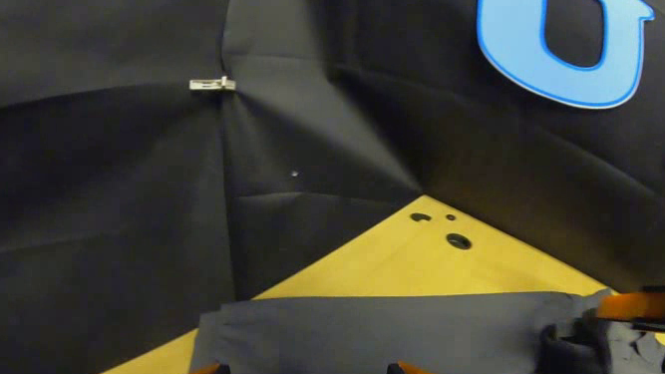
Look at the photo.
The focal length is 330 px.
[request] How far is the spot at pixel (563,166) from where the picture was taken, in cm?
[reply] 47
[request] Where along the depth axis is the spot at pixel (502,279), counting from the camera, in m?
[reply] 0.49
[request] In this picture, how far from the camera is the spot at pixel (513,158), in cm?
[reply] 54
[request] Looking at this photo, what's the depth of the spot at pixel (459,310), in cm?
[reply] 39
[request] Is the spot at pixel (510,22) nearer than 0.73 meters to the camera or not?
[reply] Yes
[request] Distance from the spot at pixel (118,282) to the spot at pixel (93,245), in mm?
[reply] 116
